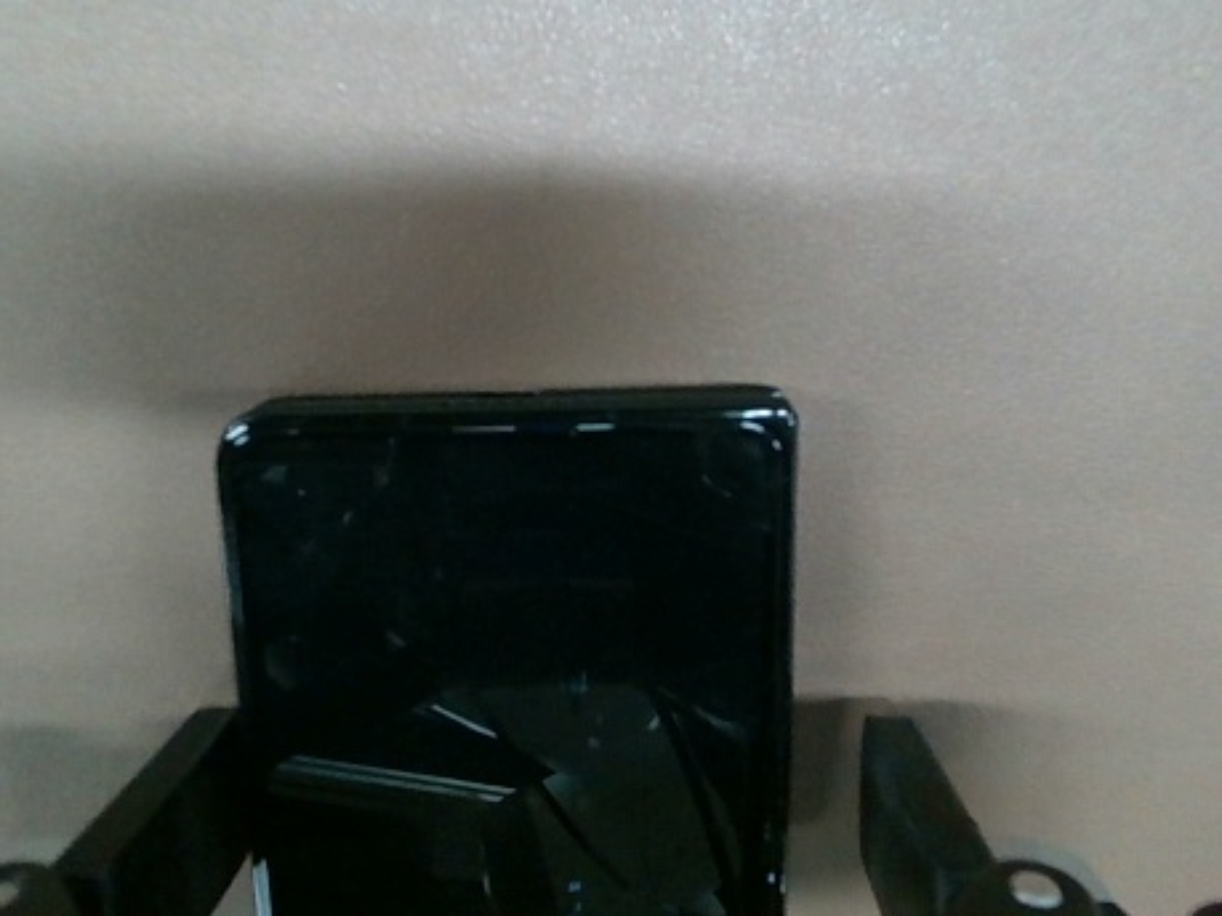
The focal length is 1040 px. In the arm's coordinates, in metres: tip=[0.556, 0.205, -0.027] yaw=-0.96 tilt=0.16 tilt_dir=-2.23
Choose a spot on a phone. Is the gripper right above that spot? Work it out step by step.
Phone: at (512, 672)
Spot straight below the gripper: (558, 740)
Error right in the image ≈ -0.004 m
Error up in the image ≈ 0.029 m
Image right, in the arm's axes = (cos(yaw), sin(yaw)) = (cos(-0.96), sin(-0.96)) = (0.574, -0.819)
Image up, in the arm's axes = (-sin(yaw), cos(yaw)) = (0.819, 0.574)
Move = error right × image right + error up × image up = -0.004 × (0.574, -0.819) + 0.029 × (0.819, 0.574) = (0.021, 0.020) m
Target = tip + move = (0.556, 0.205) + (0.021, 0.020) = (0.577, 0.225) m
Length of the move = √(0.021² + 0.020²) = 0.029 m
Lined up (within 0.02 m)? 0.029 ≥ 0.02, so no
